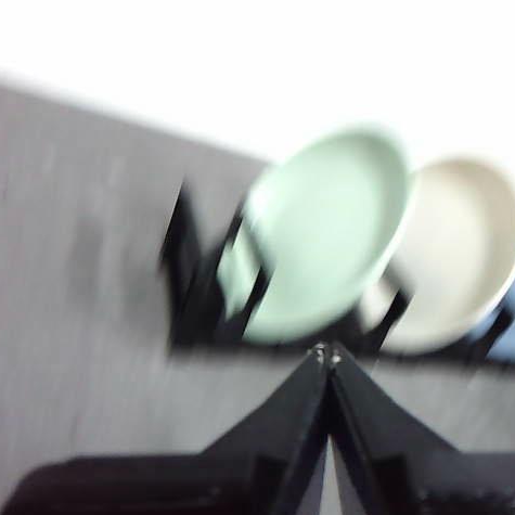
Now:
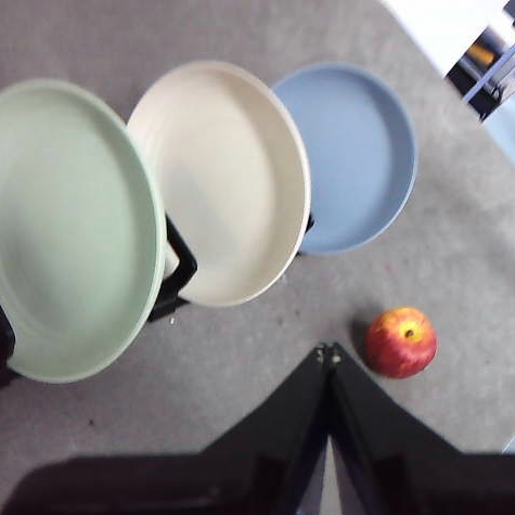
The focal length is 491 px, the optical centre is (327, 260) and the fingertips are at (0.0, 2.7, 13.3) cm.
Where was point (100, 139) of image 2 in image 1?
[375, 168]
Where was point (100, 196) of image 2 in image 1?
[358, 210]
